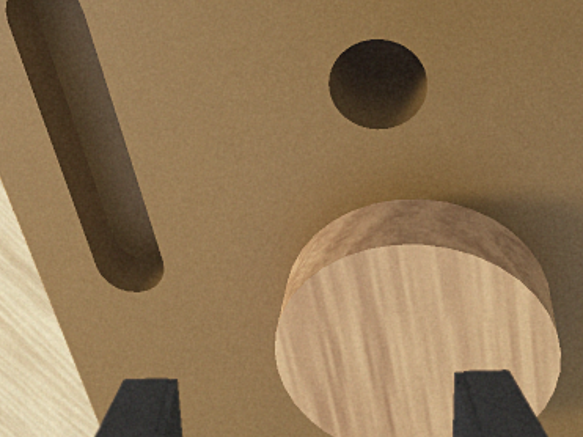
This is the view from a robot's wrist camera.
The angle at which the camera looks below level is 56°.
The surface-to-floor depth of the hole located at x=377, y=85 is 2cm.
